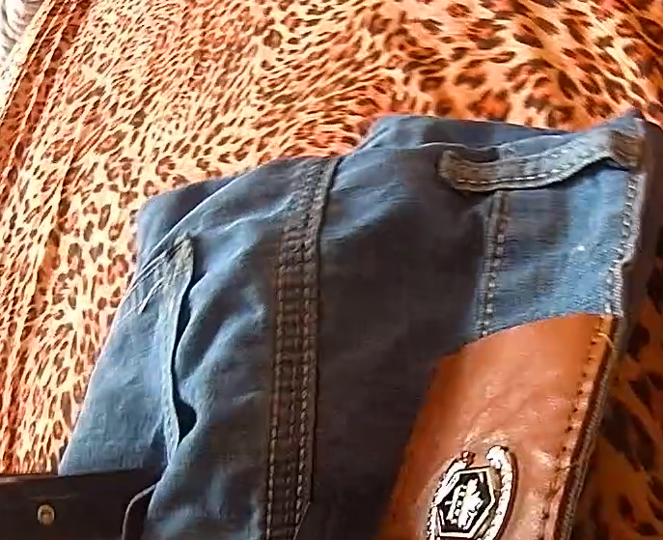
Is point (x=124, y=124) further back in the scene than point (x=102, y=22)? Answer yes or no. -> no
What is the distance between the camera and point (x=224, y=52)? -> Estimated at 35.5 centimetres.
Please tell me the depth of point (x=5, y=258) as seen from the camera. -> Estimated at 41.5 centimetres.
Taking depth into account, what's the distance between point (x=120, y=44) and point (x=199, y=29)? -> Around 11.2 centimetres, point to point.
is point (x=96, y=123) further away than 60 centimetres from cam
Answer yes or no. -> no
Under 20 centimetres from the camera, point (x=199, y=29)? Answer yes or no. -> no
